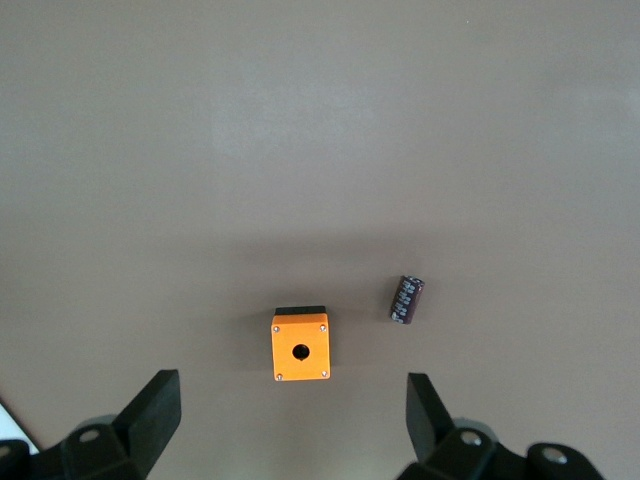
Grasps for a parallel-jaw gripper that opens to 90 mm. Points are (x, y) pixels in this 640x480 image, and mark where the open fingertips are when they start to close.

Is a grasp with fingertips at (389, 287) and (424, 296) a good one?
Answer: Yes

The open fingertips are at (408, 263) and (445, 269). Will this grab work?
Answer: No

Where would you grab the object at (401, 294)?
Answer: [[389, 293], [420, 301]]

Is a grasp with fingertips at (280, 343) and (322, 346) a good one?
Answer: No

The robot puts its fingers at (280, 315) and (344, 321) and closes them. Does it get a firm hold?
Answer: No

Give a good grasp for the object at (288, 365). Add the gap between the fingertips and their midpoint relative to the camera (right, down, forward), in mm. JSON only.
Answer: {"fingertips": [[268, 343], [334, 339]], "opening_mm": 90, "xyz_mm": [-28, 135, 522]}

